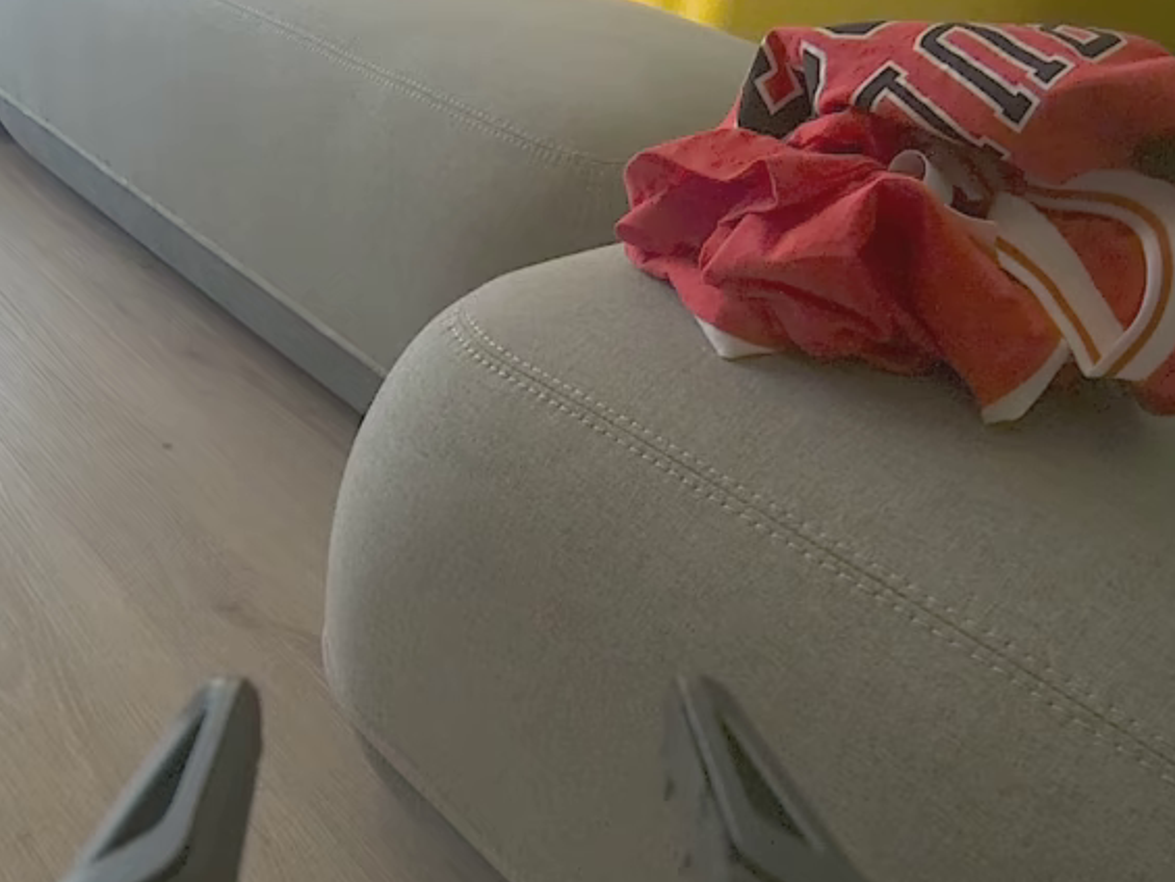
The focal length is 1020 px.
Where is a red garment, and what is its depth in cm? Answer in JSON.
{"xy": [1036, 267], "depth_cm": 35.7}
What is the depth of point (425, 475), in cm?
46.1
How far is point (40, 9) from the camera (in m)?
1.215
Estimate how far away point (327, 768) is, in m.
0.671
